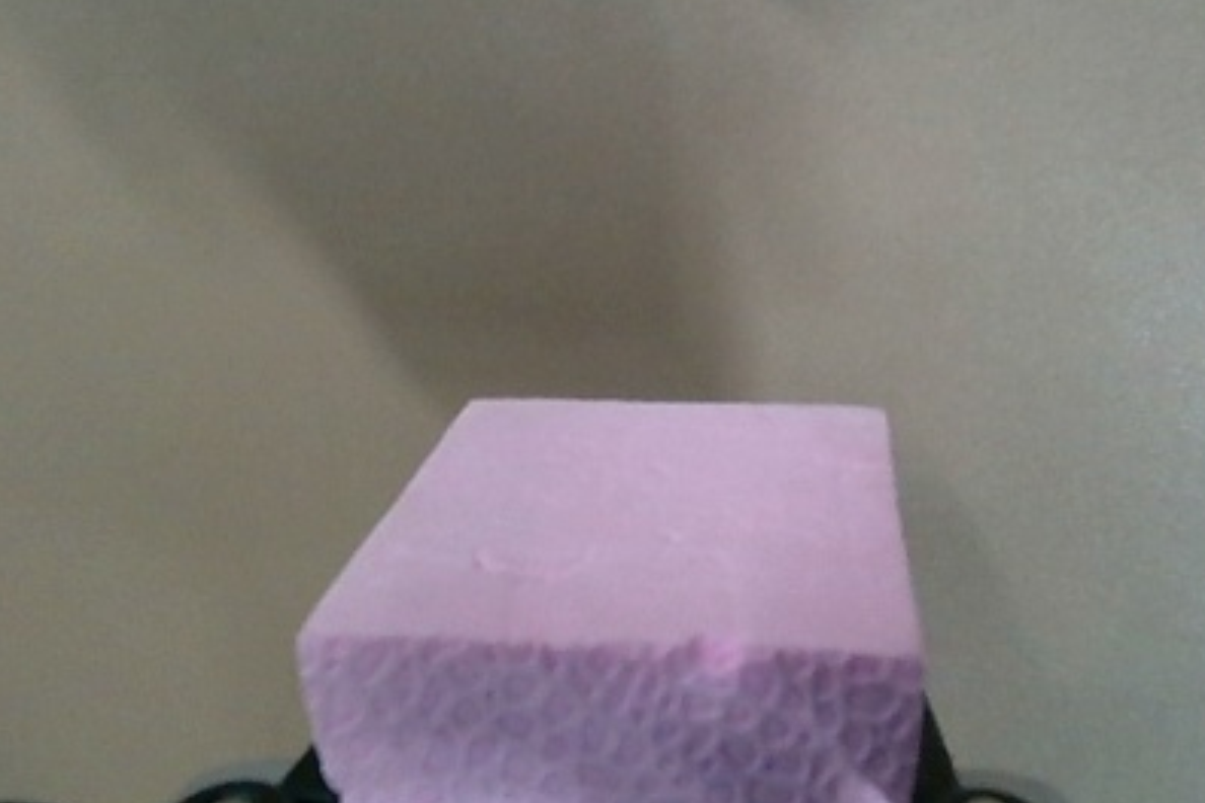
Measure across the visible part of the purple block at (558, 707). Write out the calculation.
True span ≈ 6.0 cm
Opposite edges: (308, 707), (920, 707)
Apparent span = 920 - 308 = 612 px
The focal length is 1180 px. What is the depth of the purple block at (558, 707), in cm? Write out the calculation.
Distance from the camera = focal length × true span / apparent span = 1180 × 6.0 / 612 = 11.6 cm
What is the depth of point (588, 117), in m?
0.231
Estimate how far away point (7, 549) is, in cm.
27.5
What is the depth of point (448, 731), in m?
0.115
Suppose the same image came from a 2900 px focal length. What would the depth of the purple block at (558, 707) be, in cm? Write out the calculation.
Distance from the camera = focal length × true span / apparent span = 2900 × 6.0 / 612 = 28.4 cm
